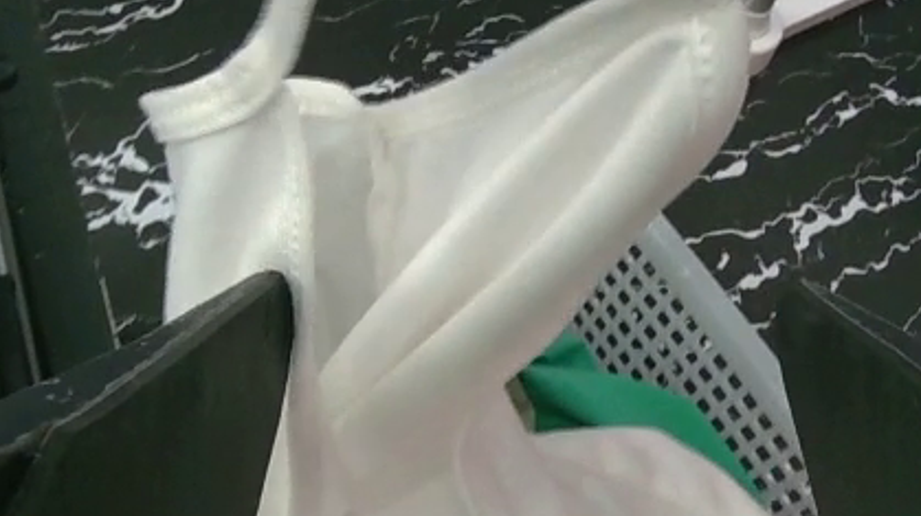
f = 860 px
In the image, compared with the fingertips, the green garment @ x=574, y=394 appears lower.
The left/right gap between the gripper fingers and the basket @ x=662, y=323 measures 61 mm right.
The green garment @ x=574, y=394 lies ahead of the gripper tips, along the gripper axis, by 95 mm.
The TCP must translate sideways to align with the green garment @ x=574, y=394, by 19 mm right.
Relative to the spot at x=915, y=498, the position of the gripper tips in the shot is higher.
